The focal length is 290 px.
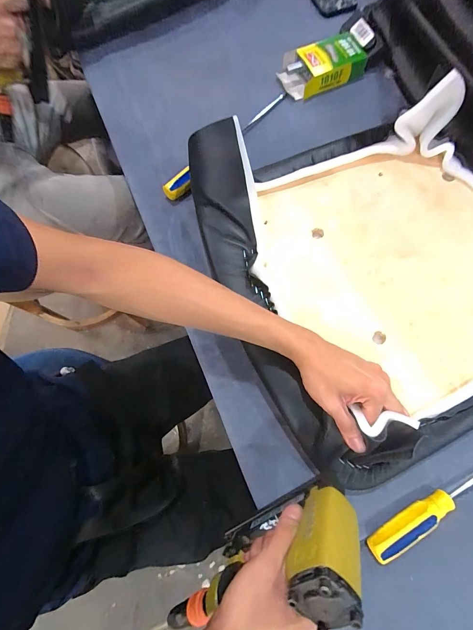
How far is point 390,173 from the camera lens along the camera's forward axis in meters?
0.450

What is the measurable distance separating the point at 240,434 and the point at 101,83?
0.747m

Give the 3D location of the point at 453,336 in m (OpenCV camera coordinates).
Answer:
(0.291, 0.030, 0.368)

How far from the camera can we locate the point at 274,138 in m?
0.553

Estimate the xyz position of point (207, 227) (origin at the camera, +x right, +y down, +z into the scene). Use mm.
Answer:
(-40, -126, 446)

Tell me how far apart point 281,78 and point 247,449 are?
2.224 ft

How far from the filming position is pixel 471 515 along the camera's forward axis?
0.331 m

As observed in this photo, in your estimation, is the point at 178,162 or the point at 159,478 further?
the point at 178,162

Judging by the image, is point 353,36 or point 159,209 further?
point 353,36

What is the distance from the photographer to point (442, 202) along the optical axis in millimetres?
428

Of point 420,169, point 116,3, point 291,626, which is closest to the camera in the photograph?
point 291,626

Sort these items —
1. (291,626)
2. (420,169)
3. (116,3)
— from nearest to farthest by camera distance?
(291,626)
(420,169)
(116,3)

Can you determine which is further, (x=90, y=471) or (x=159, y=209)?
(x=159, y=209)

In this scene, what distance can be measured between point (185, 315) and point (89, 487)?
0.885 ft

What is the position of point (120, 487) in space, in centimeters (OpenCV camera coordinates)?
(-16.2, 24.8, 41.7)

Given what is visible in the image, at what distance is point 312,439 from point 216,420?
2.977 feet

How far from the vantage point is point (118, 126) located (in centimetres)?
58.9

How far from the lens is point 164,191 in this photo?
0.512 meters

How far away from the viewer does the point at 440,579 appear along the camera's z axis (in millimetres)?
311

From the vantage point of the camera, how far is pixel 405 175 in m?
0.448

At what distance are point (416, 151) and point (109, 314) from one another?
3.349 feet

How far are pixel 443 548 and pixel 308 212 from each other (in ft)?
1.549

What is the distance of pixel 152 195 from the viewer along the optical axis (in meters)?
0.512
